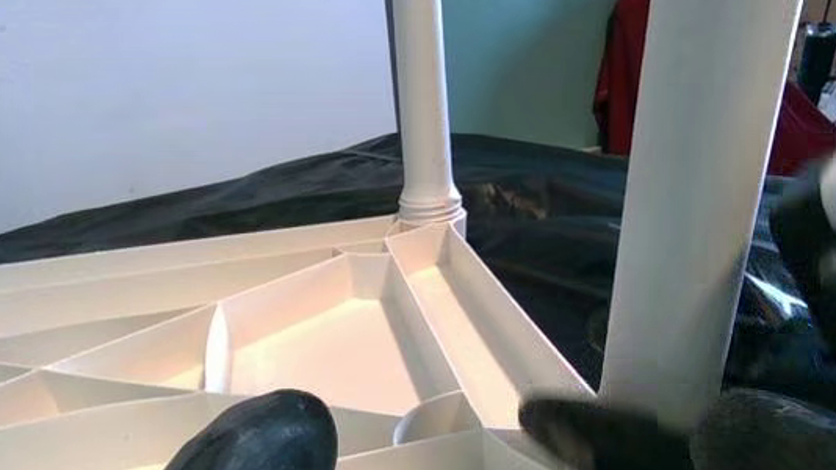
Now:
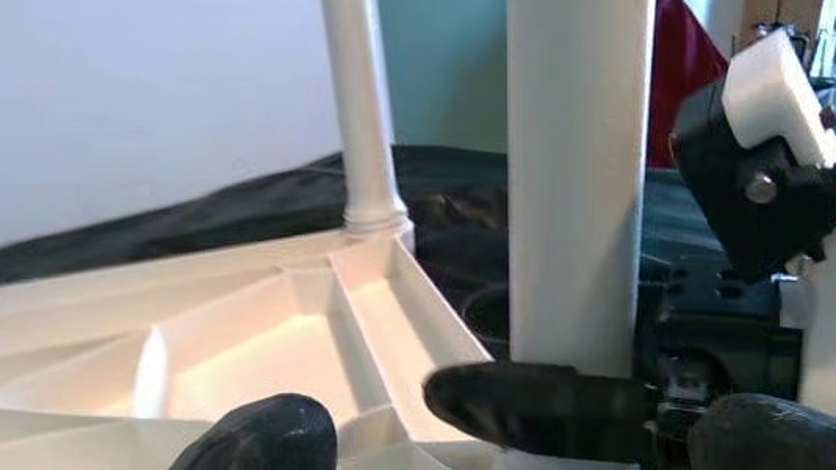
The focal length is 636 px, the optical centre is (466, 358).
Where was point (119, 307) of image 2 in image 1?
[179, 282]
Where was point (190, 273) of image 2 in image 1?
[247, 251]
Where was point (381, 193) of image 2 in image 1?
[437, 182]
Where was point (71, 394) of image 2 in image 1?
[138, 364]
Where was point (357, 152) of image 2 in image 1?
[417, 143]
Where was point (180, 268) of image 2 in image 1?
[237, 246]
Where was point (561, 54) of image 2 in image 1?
[687, 45]
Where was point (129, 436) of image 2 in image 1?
[200, 408]
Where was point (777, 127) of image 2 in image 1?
moved
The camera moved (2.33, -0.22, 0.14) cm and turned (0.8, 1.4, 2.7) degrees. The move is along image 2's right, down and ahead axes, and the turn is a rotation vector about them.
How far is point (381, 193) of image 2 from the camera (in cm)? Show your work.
In image 1: (437, 182)
Lens distortion: small
With the camera's turn undone = (437, 182) rotated by (-0.8, -1.4, -2.7) degrees = (414, 193)
Parallax in x = 414 - 381 = 33 px
Pixels from centre = 414 - 466 = -52 px
Depth = (focal length * move right - pixels from centre * move ahead) / parallax = (636 * 2.33 - (-52) * 0.14) / 33 = (1481.88 - (-7.28)) / 33 = 1489.16 / 33 = 45.1 cm
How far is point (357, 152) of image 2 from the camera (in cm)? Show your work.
In image 1: (417, 143)
Lens distortion: small
With the camera's turn undone = (417, 143) rotated by (-0.8, -1.4, -2.7) degrees = (392, 155)
Parallax in x = 392 - 357 = 35 px
Pixels from centre = 392 - 466 = -74 px
Depth = (focal length * move right - pixels from centre * move ahead) / parallax = (636 * 2.33 - (-74) * 0.14) / 35 = (1481.88 - (-10.36)) / 35 = 1492.24 / 35 = 42.6 cm
